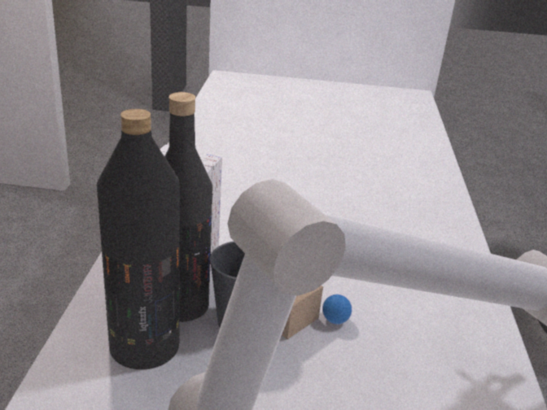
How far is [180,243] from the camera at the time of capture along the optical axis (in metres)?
0.749

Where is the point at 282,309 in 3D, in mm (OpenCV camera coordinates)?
(6, 69, 405)

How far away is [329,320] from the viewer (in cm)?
82.4

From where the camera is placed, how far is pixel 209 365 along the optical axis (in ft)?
1.425

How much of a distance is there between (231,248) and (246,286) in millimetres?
405

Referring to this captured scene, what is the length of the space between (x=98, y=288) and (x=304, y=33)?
1051mm

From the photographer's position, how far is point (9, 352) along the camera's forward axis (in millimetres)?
1564

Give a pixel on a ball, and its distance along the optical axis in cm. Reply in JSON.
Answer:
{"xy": [337, 309], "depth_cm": 81.2}

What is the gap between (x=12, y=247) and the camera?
1.964m

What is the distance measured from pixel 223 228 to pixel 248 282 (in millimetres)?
623

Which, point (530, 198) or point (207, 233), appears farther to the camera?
point (530, 198)

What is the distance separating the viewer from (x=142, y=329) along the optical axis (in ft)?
2.299

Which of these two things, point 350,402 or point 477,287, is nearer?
point 477,287

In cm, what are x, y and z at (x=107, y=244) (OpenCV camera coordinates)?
(-18.0, 4.3, 65.5)

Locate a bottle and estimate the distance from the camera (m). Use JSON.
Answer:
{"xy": [140, 247], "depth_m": 0.644}

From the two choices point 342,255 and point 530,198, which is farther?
point 530,198

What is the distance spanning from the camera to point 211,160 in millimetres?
858

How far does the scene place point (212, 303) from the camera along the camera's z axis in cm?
85.0

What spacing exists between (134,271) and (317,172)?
633 mm
